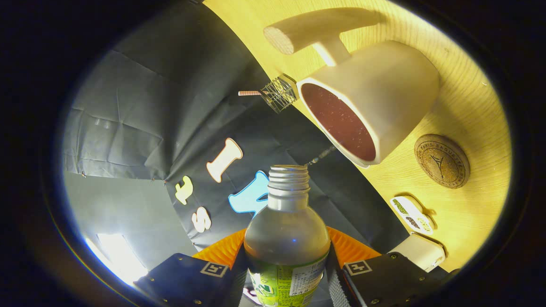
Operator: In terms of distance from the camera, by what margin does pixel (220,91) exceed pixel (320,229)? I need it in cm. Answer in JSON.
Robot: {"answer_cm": 70.4}
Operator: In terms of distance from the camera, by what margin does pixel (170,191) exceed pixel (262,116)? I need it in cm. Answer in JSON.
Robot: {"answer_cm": 32.1}
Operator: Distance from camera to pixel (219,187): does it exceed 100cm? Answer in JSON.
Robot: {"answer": false}
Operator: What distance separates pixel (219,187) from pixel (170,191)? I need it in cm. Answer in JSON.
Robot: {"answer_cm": 71.0}
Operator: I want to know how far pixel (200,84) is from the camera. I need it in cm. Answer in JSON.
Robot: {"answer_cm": 71.0}
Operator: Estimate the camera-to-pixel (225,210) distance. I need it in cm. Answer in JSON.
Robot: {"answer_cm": 78.4}
